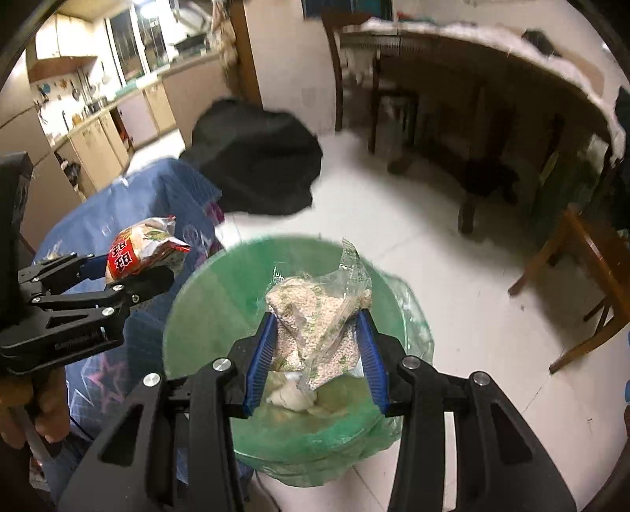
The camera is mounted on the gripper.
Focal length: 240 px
Q: Judging by depth only, is the surface at (x=284, y=192) nearer to the viewer than the surface at (x=182, y=167)? (yes/no)
A: No.
Q: Give me the depth of the surface at (x=378, y=204).
A: 1.03 m.
Q: So how far away from us is the surface at (x=371, y=431) in this picture?
A: 0.15 m.
Q: Is the camera closer to the surface at (x=404, y=193) than to the surface at (x=365, y=312)? (yes/no)
A: No.
Q: How far is the surface at (x=416, y=341) from where the picture was taken?
A: 0.19 m.
